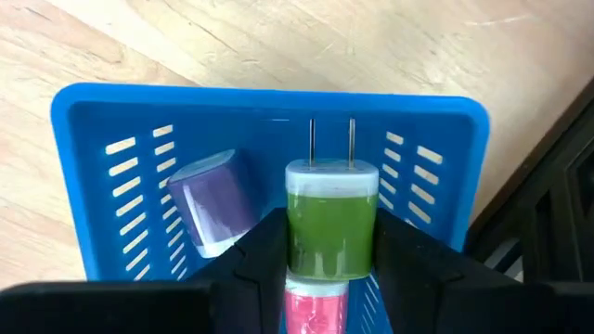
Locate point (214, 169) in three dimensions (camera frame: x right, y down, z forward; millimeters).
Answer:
(-30, 0, 108)

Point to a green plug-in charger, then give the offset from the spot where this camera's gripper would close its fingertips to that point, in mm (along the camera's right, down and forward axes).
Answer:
[330, 219], offset (-1, -4, -22)

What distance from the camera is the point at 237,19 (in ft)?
0.414

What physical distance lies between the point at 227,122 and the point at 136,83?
0.043m

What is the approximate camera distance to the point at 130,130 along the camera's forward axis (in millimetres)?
104

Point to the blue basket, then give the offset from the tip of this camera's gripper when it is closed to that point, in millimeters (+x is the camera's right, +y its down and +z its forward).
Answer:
(93, 120), offset (-71, -33, -21)

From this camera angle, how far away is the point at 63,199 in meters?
0.148

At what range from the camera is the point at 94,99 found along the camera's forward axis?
78 millimetres

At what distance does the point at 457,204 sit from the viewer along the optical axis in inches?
3.56

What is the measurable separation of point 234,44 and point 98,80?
62 millimetres

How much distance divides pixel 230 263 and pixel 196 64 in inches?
3.86

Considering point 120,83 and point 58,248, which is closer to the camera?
point 120,83

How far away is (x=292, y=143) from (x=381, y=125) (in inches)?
1.65

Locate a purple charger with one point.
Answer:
[216, 204]

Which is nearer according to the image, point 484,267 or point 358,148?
point 484,267

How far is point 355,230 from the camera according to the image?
8.8cm

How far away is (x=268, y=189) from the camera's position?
0.148 m

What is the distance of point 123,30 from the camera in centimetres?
12.6

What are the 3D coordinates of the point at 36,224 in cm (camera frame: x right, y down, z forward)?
(-13.3, 2.8, 15.1)

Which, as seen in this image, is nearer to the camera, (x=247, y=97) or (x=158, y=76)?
(x=247, y=97)
